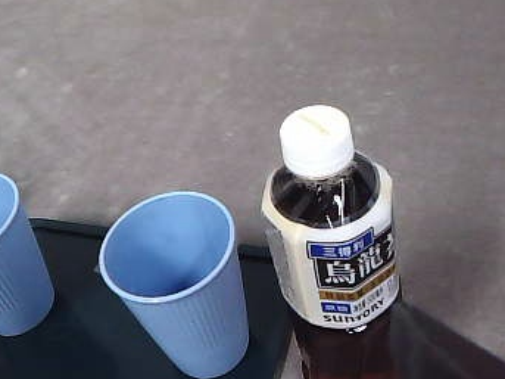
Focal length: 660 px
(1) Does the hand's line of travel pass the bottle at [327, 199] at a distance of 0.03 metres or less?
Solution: No.
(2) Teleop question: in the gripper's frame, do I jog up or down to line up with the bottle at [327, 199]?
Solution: Down.
